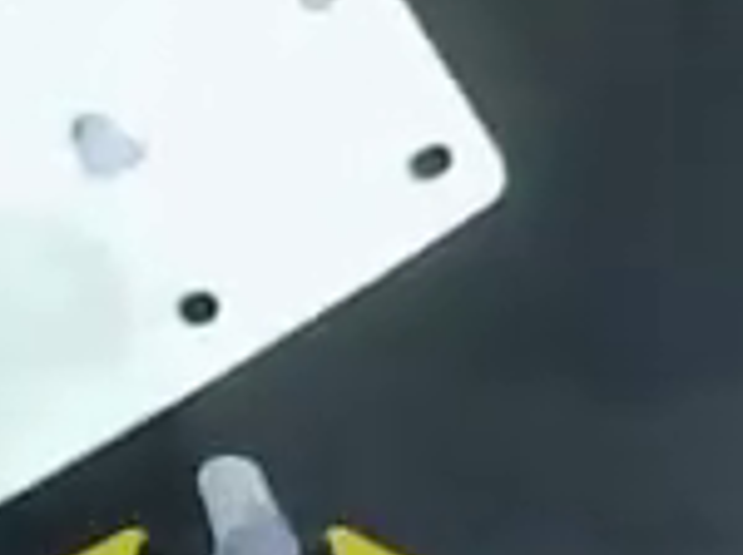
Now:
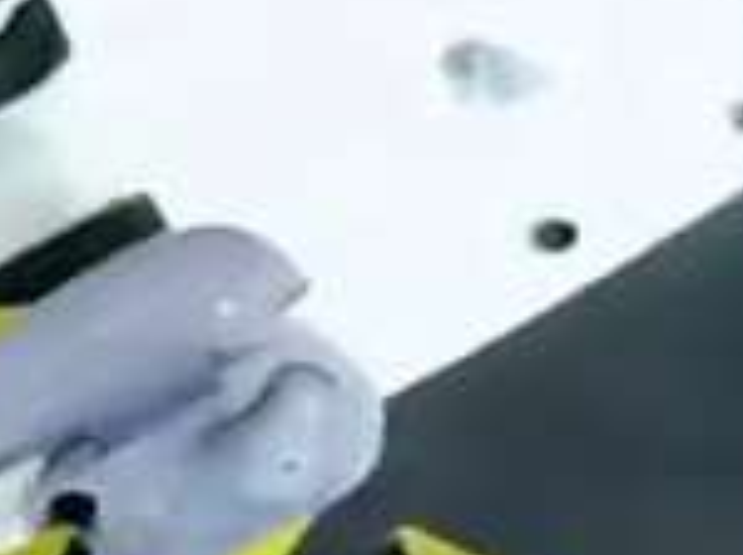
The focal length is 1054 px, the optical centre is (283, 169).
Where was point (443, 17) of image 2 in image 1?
[64, 92]
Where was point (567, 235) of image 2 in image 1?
[209, 308]
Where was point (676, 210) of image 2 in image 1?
[349, 271]
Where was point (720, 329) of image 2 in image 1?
[410, 401]
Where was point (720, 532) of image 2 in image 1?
out of view
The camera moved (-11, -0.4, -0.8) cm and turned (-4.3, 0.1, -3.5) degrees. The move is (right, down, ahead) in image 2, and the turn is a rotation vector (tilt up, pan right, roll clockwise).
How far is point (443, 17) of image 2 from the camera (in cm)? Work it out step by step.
In image 1: (64, 92)
Lens distortion: small
Without the rotation = (64, 92) rotated by (4.3, -0.1, 3.5) degrees = (68, -2)
Shift in x = 68 - 443 = -375 px
Pixels from centre = 68 - 283 = -215 px
Depth = (focal length × move right - pixels from centre × move ahead) / shift = (1054 × (-11) - (-215) × (-0.8)) / (-375) = (-11594 - 172) / (-375) = -11766 / (-375) = 31.4 cm
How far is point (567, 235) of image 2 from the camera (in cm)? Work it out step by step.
In image 1: (209, 308)
Lens distortion: small
Without the rotation = (209, 308) rotated by (4.3, -0.1, 3.5) degrees = (202, 223)
Shift in x = 202 - 567 = -365 px
Pixels from centre = 202 - 283 = -81 px
Depth = (focal length × move right - pixels from centre × move ahead) / shift = (1054 × (-11) - (-81) × (-0.8)) / (-365) = (-11594 - 64.8) / (-365) = -11658.8 / (-365) = 31.9 cm
